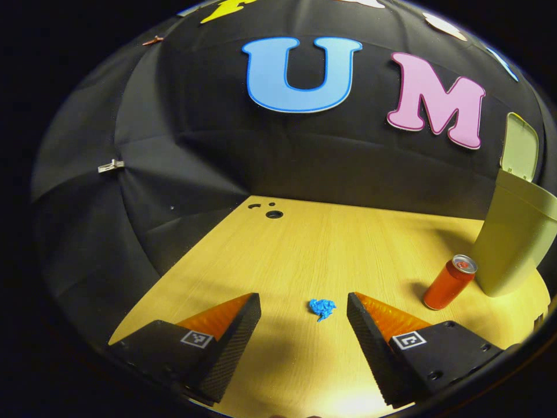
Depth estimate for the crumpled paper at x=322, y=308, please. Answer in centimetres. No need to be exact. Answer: roughly 25 centimetres
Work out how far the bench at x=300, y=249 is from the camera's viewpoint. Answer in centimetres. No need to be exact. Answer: roughly 41 centimetres
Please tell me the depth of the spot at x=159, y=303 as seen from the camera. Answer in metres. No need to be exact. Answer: roughly 0.24 metres
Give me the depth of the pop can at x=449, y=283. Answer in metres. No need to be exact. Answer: roughly 0.17 metres
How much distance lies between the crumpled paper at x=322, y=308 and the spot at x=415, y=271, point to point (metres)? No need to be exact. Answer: roughly 0.24 metres
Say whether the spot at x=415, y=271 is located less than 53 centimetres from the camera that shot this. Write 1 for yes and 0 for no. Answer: 1
